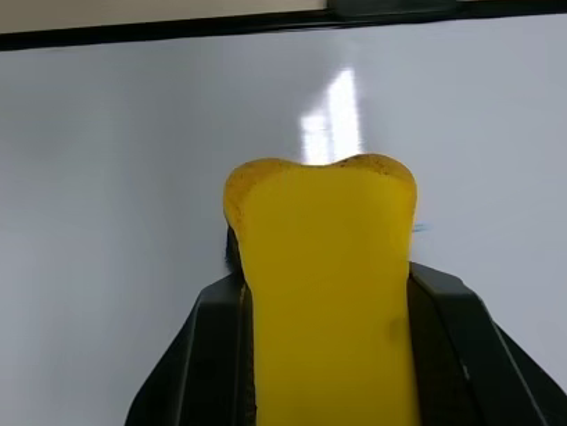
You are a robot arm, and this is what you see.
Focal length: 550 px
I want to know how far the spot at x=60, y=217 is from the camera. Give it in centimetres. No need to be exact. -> 12 centimetres
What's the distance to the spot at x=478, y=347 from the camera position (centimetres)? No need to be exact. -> 7 centimetres
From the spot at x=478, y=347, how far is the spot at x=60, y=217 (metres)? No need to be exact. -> 0.09 metres
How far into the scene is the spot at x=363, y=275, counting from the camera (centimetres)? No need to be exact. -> 9 centimetres
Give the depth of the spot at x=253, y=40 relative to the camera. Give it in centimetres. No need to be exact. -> 13 centimetres
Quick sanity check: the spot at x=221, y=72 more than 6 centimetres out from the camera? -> Yes
